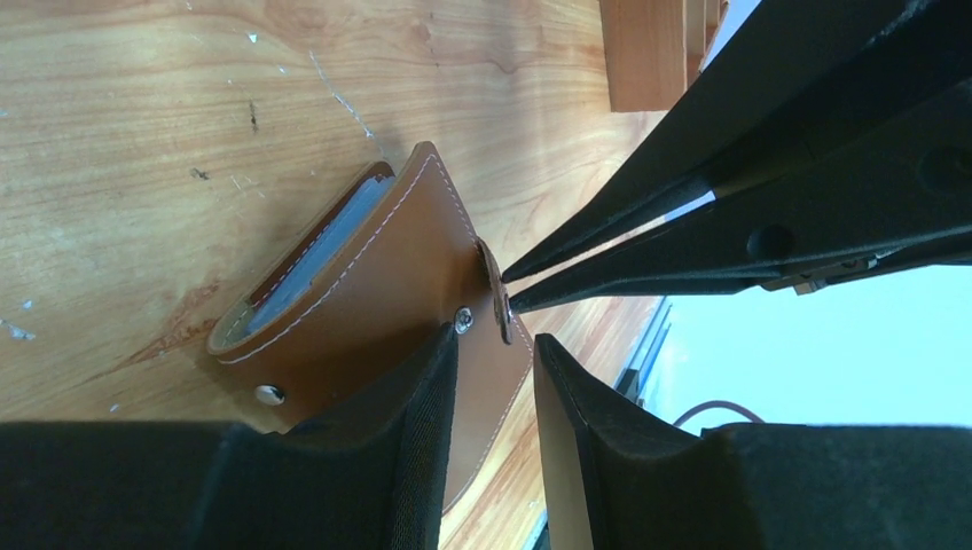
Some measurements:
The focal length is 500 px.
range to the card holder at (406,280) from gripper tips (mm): 35
